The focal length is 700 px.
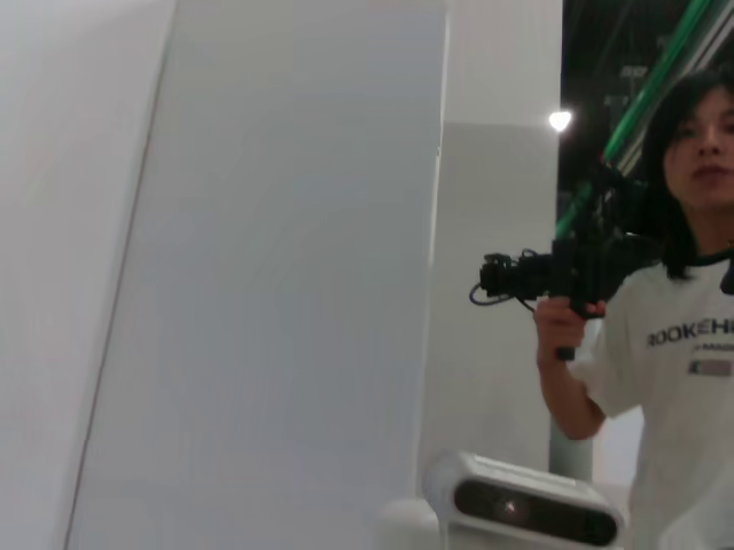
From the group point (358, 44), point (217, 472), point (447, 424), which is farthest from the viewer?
point (447, 424)

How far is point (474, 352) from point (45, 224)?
119.6cm

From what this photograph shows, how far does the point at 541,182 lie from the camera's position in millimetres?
1817

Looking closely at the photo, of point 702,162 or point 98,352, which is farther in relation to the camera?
point 702,162

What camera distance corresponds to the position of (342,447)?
0.806m

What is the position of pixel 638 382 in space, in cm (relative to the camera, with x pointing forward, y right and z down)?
(104.1, 41.2, 15.4)

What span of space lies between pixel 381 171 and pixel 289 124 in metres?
0.134

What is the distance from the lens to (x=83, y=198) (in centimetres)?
76.6

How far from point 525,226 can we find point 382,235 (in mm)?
1008

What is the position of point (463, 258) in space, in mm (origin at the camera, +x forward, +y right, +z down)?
(1769, 264, -50)

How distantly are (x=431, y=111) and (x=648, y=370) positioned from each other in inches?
19.40

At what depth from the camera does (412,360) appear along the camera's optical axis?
829 mm

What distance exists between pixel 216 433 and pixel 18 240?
0.307 m

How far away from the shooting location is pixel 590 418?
3.571 ft

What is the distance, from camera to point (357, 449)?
0.805 metres

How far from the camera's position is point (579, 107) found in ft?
15.050

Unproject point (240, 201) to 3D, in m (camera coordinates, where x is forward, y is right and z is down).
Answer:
(0.878, -0.150, -0.097)

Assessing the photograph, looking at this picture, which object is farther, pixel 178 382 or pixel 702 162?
pixel 702 162

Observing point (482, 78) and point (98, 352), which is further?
point (482, 78)

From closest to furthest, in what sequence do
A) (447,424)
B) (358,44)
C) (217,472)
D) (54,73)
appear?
(54,73) → (217,472) → (358,44) → (447,424)

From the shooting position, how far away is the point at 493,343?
5.628 ft

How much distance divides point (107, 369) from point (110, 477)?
12.4 centimetres

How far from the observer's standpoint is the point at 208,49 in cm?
93.0
